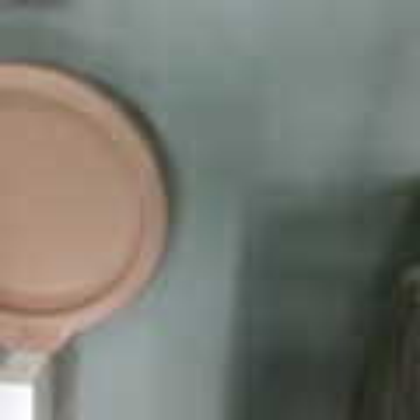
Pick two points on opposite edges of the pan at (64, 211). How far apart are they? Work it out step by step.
Actual size ≈ 12.0 cm
Edges: (83, 327), (84, 85)
Size in the image = √((84 - 83)² + (327 - 85)²) = 242 px
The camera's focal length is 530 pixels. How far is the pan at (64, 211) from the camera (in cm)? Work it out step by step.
Distance = focal length · actual size / size in the image = 530 · 12.0 / 242 = 26.3 cm
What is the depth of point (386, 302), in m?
0.29
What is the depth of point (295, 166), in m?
0.26
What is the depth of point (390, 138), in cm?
25.8
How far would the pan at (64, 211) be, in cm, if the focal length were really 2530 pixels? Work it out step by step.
Distance = focal length · actual size / size in the image = 2530 · 12.0 / 242 = 125.5 cm
